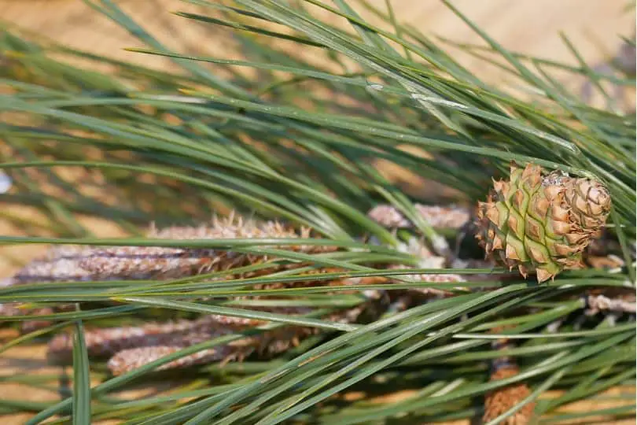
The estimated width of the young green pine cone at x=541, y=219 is 2.5 cm.
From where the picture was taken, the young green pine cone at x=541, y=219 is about 22.1 cm away.
